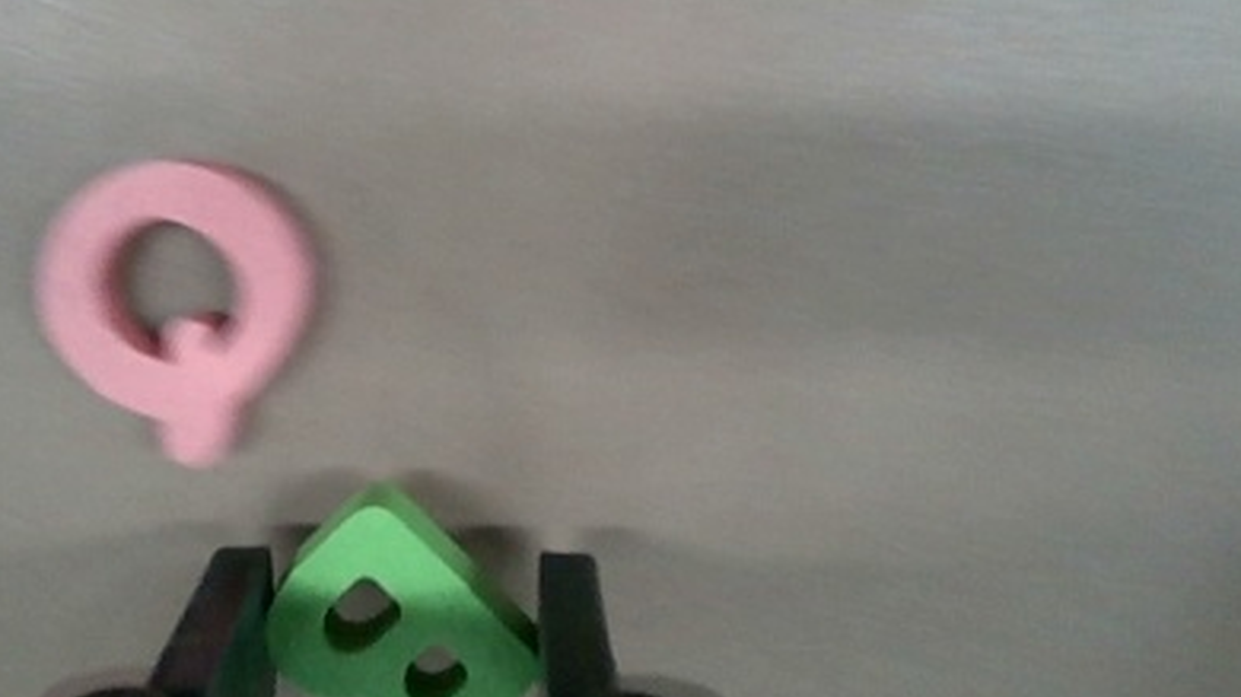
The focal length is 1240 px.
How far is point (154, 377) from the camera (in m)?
0.157
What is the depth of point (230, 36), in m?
0.161
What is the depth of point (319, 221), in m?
0.163
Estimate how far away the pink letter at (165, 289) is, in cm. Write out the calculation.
True span ~ 3.4 cm
Edge pixels: (56, 223), (285, 362)
Span in the image = sqrt((285 - 56)**2 + (362 - 223)**2) = 268 px
Depth = focal length * true span / span in the image = 1240 * 3.4 / 268 = 15.7 cm
